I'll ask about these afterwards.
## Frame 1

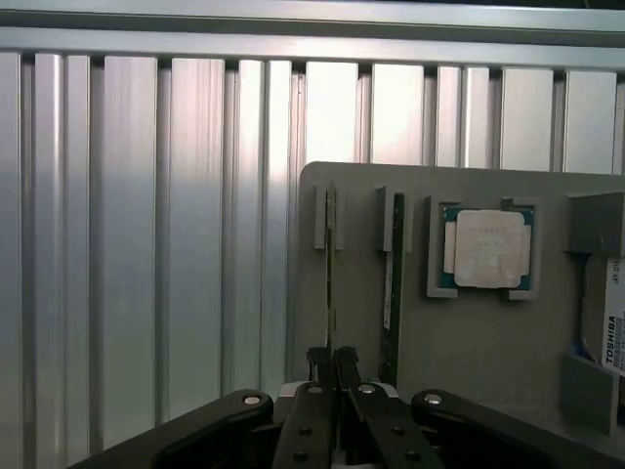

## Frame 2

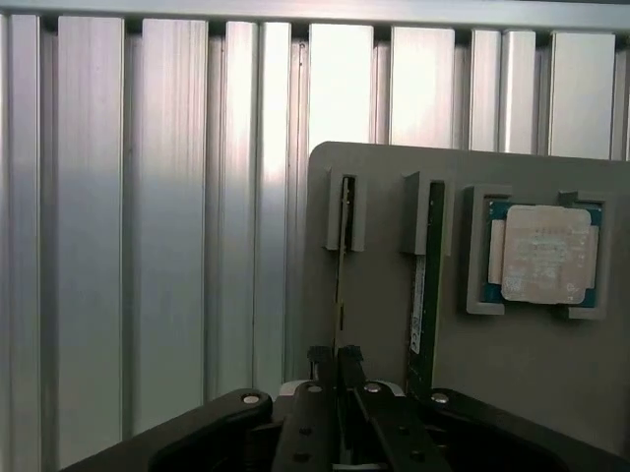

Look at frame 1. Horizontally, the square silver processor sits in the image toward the right.
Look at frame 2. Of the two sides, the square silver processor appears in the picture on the right.
